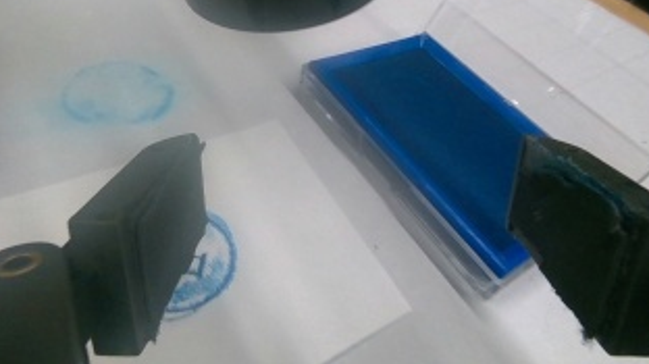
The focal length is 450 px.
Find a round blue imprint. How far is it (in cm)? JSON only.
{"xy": [206, 279], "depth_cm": 15.8}
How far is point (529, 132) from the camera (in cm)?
22.1
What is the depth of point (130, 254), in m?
0.066
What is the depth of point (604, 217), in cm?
7.2
